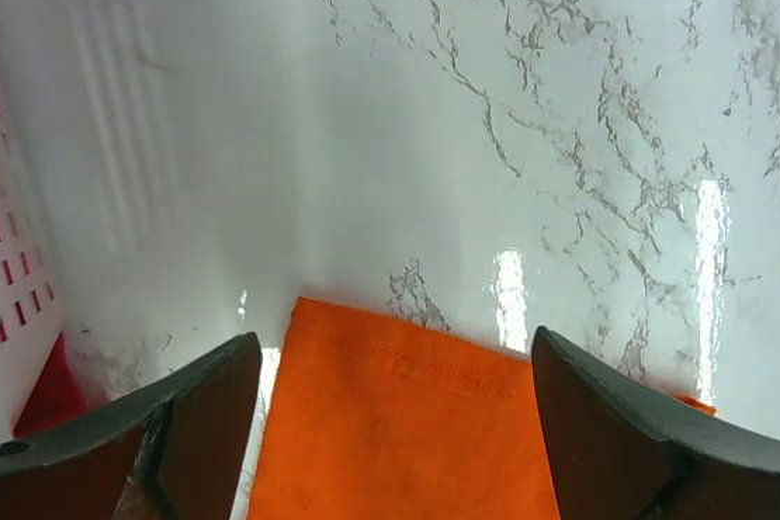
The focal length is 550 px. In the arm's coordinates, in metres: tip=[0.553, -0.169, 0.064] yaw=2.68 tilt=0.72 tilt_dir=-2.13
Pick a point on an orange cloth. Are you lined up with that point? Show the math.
Orange cloth: pixel (402, 495)
Going straight down, the gripper lands at: (384, 309)
Gap right in the image ≈ 0.006 m
Gap up in the image ≈ -0.072 m
Image right, in the arm's axes = (cos(yaw), sin(yaw)) = (cos(2.68), sin(2.68)) = (-0.895, 0.445)
Image up, in the arm's axes = (-sin(yaw), cos(yaw)) = (-0.445, -0.895)
Move = gap right * image right + gap up * image up = 0.006 * (-0.895, 0.445) + (-0.072) * (-0.445, -0.895) = (0.027, 0.067) m
Target = tip + move = (0.553, -0.169) + (0.027, 0.067) = (0.580, -0.102) m
Length of the move = sqrt(0.027^2 + 0.067^2) = 0.072 m
Lined up (within 0.02 m)? 0.072 >= 0.02, so no
